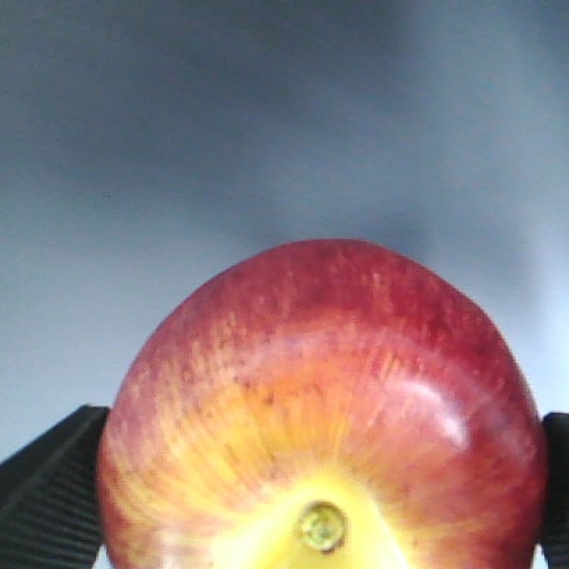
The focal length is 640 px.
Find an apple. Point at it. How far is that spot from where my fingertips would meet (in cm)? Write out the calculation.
Where the fingertips would meet: at (336, 458), depth ≈ 12.0 cm
Apple: at (323, 454), depth ≈ 9.0 cm
Ahead = object depth − fingertip depth = 9.0 − 12.0 = -3.0 cm
Right of the fingertips ≈ -0.2 cm
Down from the fingertips ≈ -0.8 cm
Total distance = √(ahead² + right² + down²) = √((-3.0)² + (-0.2)² + (-0.8)²) = 3.1 cm
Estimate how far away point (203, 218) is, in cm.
26.6
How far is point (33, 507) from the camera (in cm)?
8.6
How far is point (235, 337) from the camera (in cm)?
9.3
